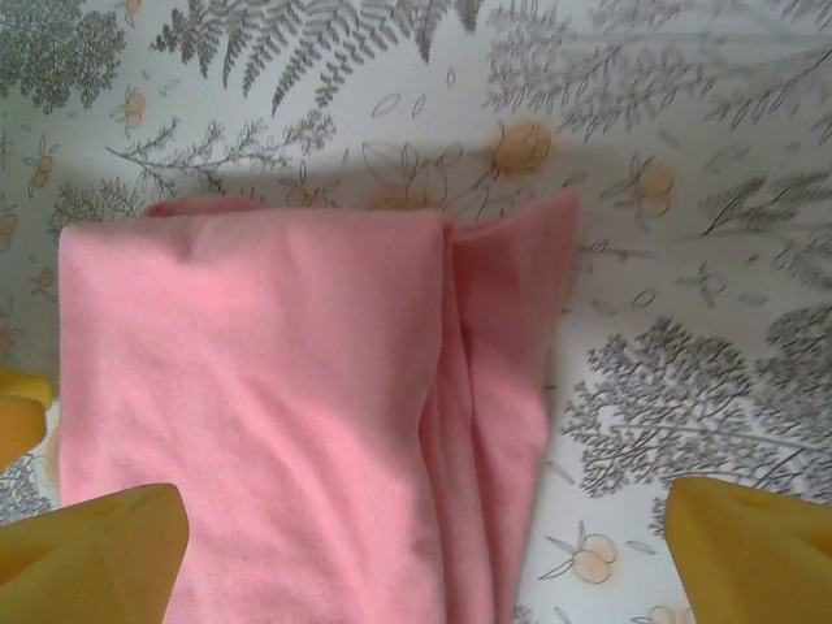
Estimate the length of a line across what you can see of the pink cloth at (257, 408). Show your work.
Actual size ~ 16.7 cm
Edge pixels: (63, 408), (544, 408)
Apparent size = 544 - 63 = 481 px
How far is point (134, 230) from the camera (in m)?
0.169
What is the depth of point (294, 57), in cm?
20.9
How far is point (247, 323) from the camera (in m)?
0.148
